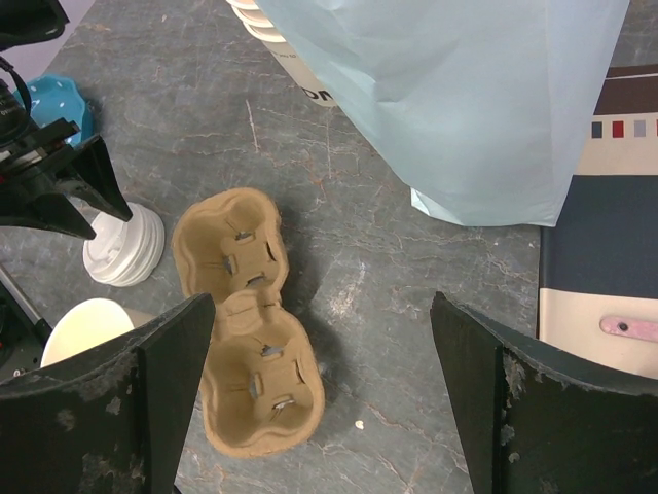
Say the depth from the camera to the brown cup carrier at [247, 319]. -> 32.3 cm.
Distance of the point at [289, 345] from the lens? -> 35.0 cm.
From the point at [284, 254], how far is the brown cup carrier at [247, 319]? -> 6.0 cm.
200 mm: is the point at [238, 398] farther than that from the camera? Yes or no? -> Yes.
